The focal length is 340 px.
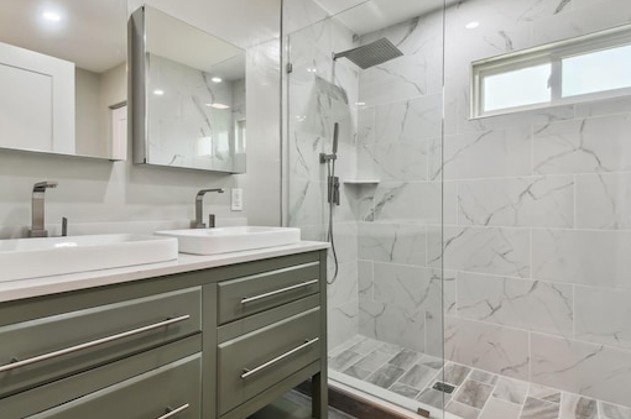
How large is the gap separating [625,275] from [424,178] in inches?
46.8

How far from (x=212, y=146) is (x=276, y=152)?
20.0 inches

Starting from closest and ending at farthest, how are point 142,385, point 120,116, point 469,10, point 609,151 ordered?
point 142,385 < point 120,116 < point 609,151 < point 469,10

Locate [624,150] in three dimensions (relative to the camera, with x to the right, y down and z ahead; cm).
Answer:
(172, -33, 196)

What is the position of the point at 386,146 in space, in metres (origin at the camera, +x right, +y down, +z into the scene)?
(0.48, -0.44, 2.36)

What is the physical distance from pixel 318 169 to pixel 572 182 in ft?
5.11

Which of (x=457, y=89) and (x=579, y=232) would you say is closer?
(x=579, y=232)

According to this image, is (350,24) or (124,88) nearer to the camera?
(124,88)

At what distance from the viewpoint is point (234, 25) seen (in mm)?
1883

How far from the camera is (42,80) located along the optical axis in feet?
3.87

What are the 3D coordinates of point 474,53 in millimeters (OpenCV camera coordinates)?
(1111, -1096, 2412)

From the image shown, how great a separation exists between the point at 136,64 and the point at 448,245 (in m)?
2.22

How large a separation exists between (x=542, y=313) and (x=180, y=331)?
2178mm

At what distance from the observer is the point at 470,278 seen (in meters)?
2.44

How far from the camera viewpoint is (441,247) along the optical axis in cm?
211

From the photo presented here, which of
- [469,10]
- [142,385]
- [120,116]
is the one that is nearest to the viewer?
[142,385]

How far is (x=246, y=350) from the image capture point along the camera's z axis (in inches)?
48.0

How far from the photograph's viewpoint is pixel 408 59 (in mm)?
2255

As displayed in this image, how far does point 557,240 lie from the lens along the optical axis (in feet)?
7.06

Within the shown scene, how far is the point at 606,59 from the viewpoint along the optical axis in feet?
6.81

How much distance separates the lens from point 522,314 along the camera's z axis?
2.26 metres

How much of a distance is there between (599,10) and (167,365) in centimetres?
282
